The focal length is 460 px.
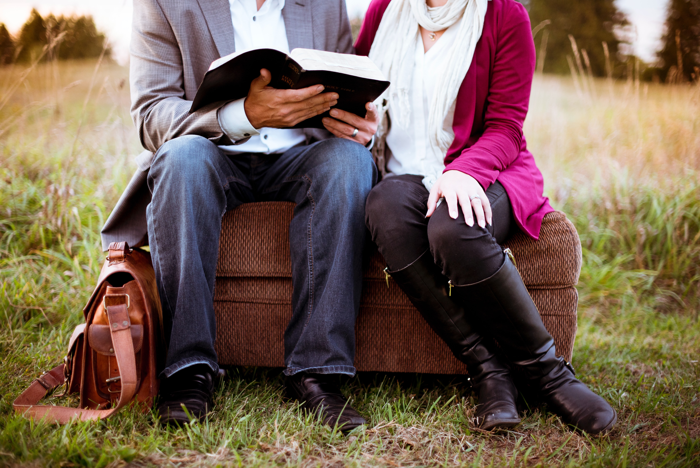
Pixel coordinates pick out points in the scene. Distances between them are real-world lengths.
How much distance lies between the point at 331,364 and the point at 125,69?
290 cm

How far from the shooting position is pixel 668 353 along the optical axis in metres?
1.82

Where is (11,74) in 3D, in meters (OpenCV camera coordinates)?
(-1.82, -0.85, 2.45)

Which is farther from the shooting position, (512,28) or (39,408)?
(512,28)

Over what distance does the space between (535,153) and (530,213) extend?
2271mm

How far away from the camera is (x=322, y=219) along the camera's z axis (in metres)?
1.29

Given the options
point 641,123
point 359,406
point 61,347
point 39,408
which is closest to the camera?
point 39,408

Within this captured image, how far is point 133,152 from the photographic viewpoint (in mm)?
2709

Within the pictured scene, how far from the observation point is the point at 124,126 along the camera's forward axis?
8.73ft

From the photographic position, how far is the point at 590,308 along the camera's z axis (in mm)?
2299

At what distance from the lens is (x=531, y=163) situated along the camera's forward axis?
1519mm

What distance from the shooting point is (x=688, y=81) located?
2932 mm

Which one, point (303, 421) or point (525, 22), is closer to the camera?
point (303, 421)

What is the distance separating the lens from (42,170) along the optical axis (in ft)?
7.95

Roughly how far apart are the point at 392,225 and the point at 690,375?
4.03 feet

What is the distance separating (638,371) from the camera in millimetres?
1648

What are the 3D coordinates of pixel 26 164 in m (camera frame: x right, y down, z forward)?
(-1.71, -0.36, 2.41)

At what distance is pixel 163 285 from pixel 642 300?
91.0 inches

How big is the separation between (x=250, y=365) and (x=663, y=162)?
2.75 metres

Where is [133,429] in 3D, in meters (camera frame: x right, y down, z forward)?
(-0.49, 0.44, 1.04)

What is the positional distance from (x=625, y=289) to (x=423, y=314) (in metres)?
1.61

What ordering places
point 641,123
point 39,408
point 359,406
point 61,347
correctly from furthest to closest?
point 641,123 > point 61,347 > point 359,406 > point 39,408

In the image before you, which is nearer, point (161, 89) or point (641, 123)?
point (161, 89)
